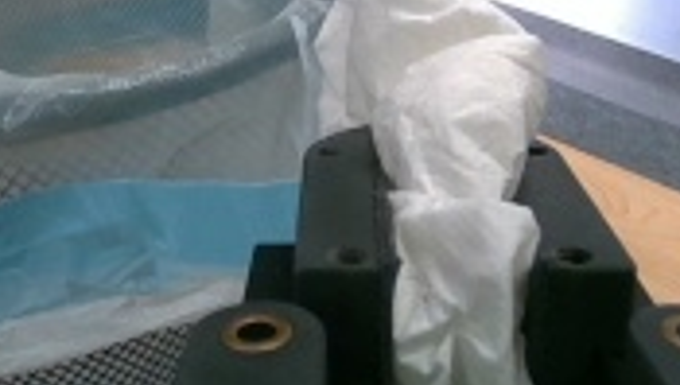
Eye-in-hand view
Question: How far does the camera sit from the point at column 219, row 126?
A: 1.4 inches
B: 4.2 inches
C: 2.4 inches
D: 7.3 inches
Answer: D

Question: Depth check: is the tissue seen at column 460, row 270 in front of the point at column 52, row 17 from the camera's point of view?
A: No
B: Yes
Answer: B

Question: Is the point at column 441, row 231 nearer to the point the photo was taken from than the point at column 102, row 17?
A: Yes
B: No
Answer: A

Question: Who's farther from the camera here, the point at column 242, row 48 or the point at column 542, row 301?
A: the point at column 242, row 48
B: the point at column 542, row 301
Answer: A

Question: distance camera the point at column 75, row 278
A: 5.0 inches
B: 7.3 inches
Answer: B

